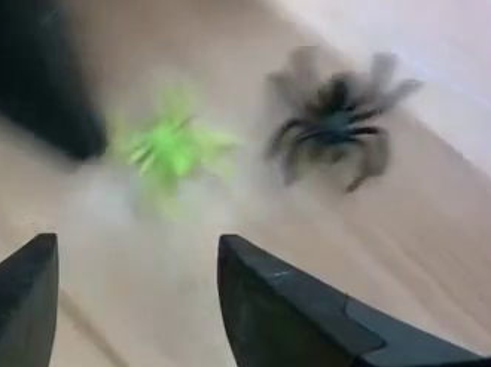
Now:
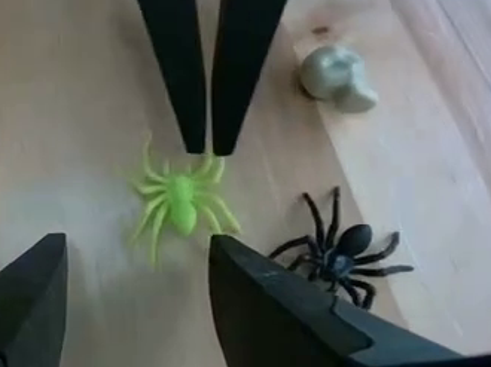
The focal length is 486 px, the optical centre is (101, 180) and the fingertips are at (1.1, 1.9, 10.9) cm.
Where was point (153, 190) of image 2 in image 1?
[142, 153]
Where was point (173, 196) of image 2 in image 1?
[158, 148]
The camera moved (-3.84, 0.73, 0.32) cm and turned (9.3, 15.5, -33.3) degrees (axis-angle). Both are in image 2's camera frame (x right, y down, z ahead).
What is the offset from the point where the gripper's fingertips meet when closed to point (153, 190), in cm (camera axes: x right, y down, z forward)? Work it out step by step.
Match in image 1: (142, 153)
Lens distortion: small
Without the rotation = (142, 153) rotated by (-9.3, -15.5, 33.3) degrees = (2, 218)
Parallax in x = 2 - 153 = -151 px
Pixels from centre = 2 - 101 = -99 px
Depth = (focal length · move right - pixels from centre · move ahead) / parallax = (486 · (-3.84) - (-99) · 0.32) / (-151) = (-1866.24 - (-31.68)) / (-151) = -1834.56 / (-151) = 12.1 cm
Right of the camera = (x - centre x) · depth / focal length = (153 - 101) · 12.1 / 486 = 1.3 cm
Down from the camera = (y - centre y) · depth / focal length = (190 - 180) · 12.1 / 486 = 0.2 cm
Offset = (right, down, depth) - fingertips = (1.3, 0.2, 12.1) - (1.1, 1.9, 10.9) = (0.2, -1.7, 1.2) cm
Between the fingers? no
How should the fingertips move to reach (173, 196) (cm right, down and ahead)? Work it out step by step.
Match in image 1: (158, 148)
Lens distortion: small
Without the rotation = (158, 148) rotated by (-9.3, -15.5, 33.3) degrees = (18, 222)
Parallax in x = 18 - 173 = -155 px
Pixels from centre = 18 - 101 = -83 px
Depth = (focal length · move right - pixels from centre · move ahead) / parallax = (486 · (-3.84) - (-83) · 0.32) / (-155) = (-1866.24 - (-26.56)) / (-155) = -1839.68 / (-155) = 11.9 cm
Right of the camera = (x - centre x) · depth / focal length = (173 - 101) · 11.9 / 486 = 1.8 cm
Down from the camera = (y - centre y) · depth / focal length = (196 - 180) · 11.9 / 486 = 0.4 cm
Offset = (right, down, depth) - fingertips = (1.8, 0.4, 11.9) - (1.1, 1.9, 10.9) = (0.7, -1.5, 1.0) cm
Between the fingers? maybe
